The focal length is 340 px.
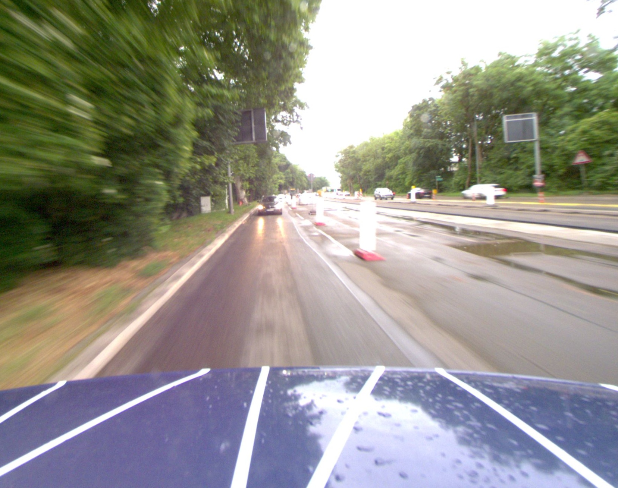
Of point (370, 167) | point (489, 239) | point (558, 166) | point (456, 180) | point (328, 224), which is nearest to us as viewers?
point (489, 239)

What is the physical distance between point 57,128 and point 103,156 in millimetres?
3007

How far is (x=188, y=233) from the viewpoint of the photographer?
499 inches

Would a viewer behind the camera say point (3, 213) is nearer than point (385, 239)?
Yes

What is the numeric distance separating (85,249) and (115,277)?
1115 mm

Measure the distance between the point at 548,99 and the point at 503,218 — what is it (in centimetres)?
3567

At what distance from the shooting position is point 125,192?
6.48 m

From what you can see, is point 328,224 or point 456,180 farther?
point 456,180

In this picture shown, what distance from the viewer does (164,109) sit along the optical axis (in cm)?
502

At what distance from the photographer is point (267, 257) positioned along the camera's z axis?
896 cm

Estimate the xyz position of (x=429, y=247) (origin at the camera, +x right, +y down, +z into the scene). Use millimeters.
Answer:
(3232, 32, 10081)

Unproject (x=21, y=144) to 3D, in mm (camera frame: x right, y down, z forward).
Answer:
(-2551, -859, 2608)

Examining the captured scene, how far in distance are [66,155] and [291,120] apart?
57970 mm

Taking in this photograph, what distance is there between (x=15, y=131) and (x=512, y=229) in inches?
562

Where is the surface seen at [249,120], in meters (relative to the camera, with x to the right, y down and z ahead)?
(-4.23, -8.41, 22.06)

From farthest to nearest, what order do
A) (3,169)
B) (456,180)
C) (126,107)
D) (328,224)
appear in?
(456,180) > (328,224) > (126,107) > (3,169)

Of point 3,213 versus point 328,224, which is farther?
point 328,224

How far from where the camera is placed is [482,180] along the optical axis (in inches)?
1649

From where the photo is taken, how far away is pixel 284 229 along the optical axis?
15.5m

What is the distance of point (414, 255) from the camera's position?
8.95 metres

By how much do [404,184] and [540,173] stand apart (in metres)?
36.3

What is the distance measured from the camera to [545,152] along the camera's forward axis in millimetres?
34752

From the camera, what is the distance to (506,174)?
4089 cm
